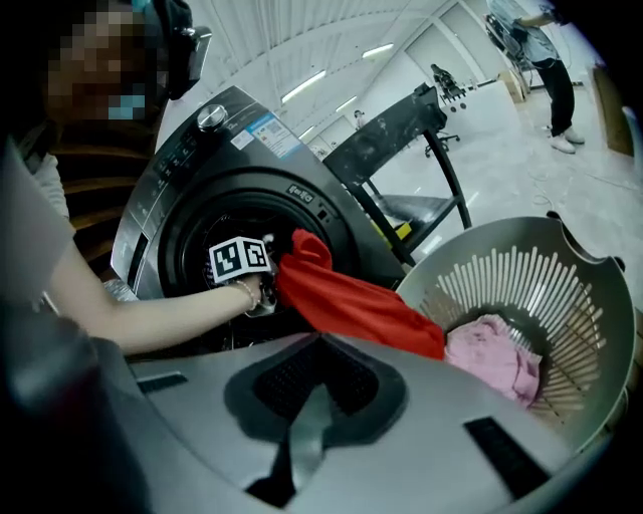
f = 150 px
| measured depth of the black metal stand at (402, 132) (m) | 0.42 |
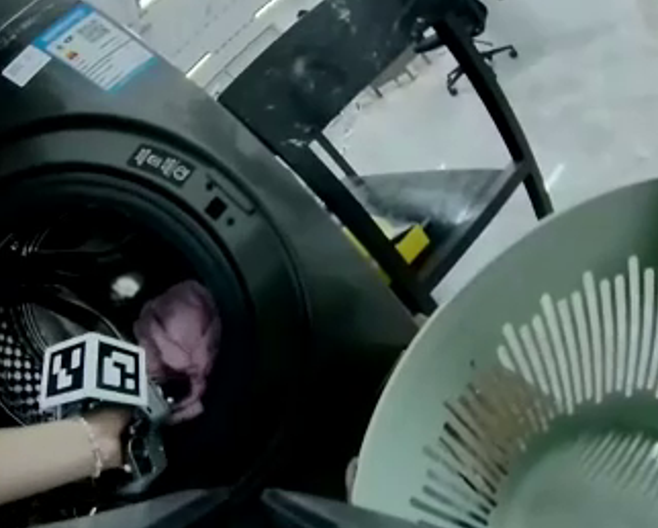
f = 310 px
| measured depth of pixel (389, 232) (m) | 0.78 |
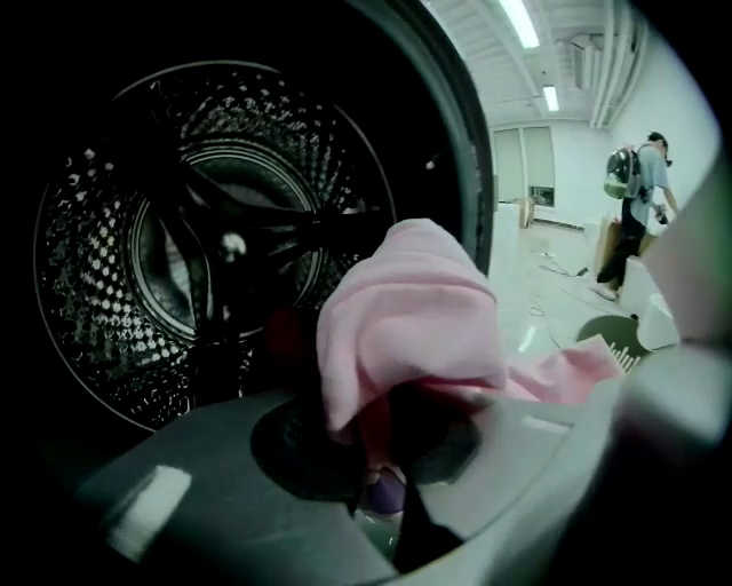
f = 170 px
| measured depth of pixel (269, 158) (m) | 0.33 |
